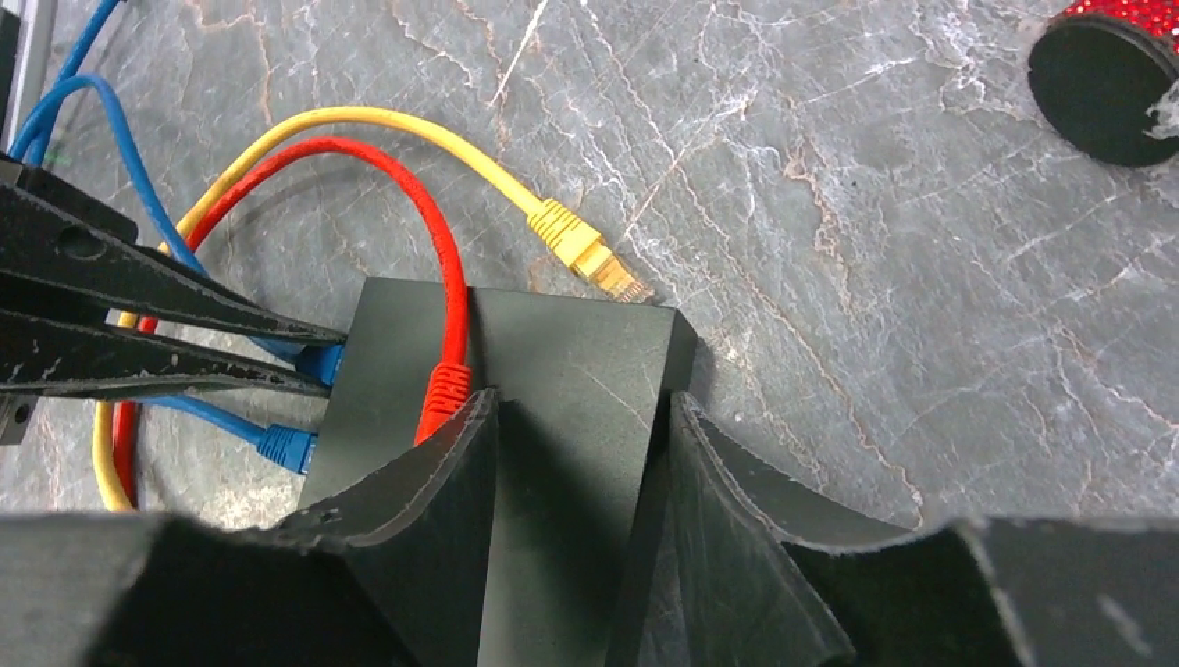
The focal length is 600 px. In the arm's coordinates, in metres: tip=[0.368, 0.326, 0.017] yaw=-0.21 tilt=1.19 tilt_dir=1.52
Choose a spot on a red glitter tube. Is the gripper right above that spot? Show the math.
Red glitter tube: at (1103, 63)
Spot straight below the gripper: (581, 404)
Gap right in the picture ≈ 0.114 m
Gap up in the picture ≈ 0.058 m
Picture right, in the arm's axes = (cos(yaw), sin(yaw)) = (cos(-0.21), sin(-0.21)) = (0.978, -0.208)
Picture up, in the arm's axes = (-sin(yaw), cos(yaw)) = (0.208, 0.978)
Move = gap right * picture right + gap up * picture up = 0.114 * (0.978, -0.208) + 0.058 * (0.208, 0.978) = (0.124, 0.033) m
Goal = tip + move = (0.368, 0.326) + (0.124, 0.033) = (0.492, 0.359) m
Distance to move = sqrt(0.124^2 + 0.033^2) = 0.128 m
Lined up (within 0.02 m)? 0.128 >= 0.02, so no
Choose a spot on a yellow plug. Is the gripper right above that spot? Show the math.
Yellow plug: at (574, 242)
Spot straight below the gripper: (581, 404)
Gap right in the picture ≈ -0.004 m
Gap up in the picture ≈ 0.045 m
Picture right, in the arm's axes = (cos(yaw), sin(yaw)) = (cos(-0.21), sin(-0.21)) = (0.978, -0.208)
Picture up, in the arm's axes = (-sin(yaw), cos(yaw)) = (0.208, 0.978)
Move = gap right * picture right + gap up * picture up = -0.004 * (0.978, -0.208) + 0.045 * (0.208, 0.978) = (0.005, 0.045) m
Goal = tip + move = (0.368, 0.326) + (0.005, 0.045) = (0.373, 0.371) m
Distance to move = sqrt(0.005^2 + 0.045^2) = 0.045 m
Lined up (within 0.02 m)? 0.045 >= 0.02, so no
